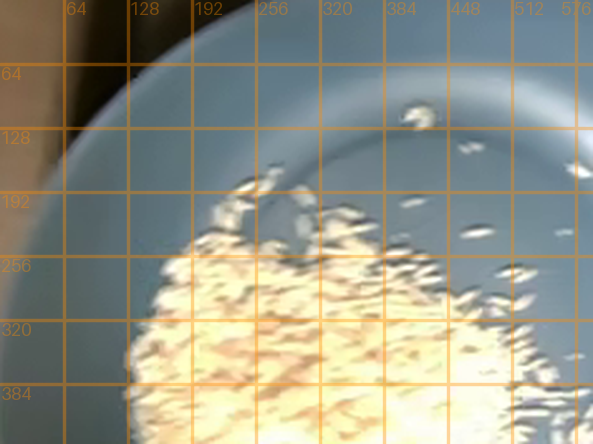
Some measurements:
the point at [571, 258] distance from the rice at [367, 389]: 3 inches
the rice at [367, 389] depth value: 9 inches
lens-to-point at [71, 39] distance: 8 inches
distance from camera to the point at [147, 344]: 9 inches
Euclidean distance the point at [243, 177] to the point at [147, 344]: 2 inches
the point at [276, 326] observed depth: 9 inches
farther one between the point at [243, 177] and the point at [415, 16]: the point at [243, 177]
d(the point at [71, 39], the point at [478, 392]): 6 inches
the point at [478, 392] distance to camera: 9 inches
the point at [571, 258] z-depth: 9 inches
